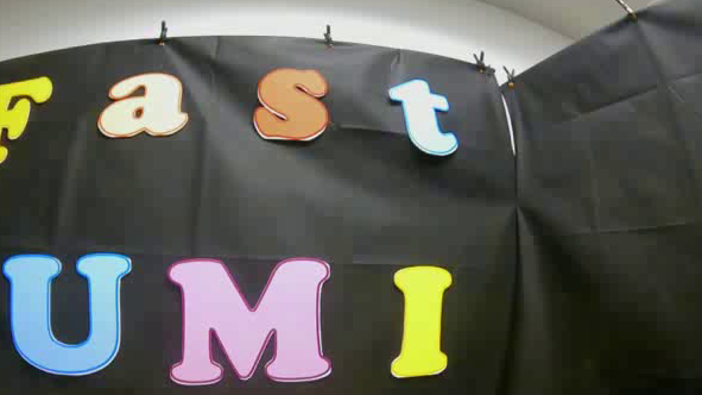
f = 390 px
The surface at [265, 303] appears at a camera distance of 785 millimeters.
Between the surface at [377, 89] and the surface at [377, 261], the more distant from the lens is the surface at [377, 89].
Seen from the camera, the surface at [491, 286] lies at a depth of 976 millimeters.
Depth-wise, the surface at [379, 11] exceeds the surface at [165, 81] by 428 millimeters.
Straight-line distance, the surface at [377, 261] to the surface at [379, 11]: 1120 millimeters.
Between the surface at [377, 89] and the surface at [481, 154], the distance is 368 millimeters.
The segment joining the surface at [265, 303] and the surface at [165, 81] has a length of 733 millimeters.
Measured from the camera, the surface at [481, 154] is 1124 millimeters away.
